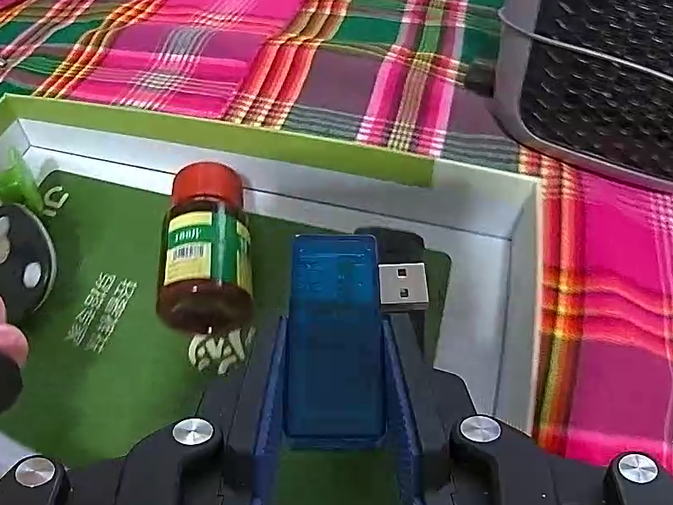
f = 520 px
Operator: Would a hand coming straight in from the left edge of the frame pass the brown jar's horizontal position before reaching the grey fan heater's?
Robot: Yes.
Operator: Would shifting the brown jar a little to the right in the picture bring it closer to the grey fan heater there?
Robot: Yes.
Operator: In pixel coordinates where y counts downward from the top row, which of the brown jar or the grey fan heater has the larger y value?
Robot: The brown jar.
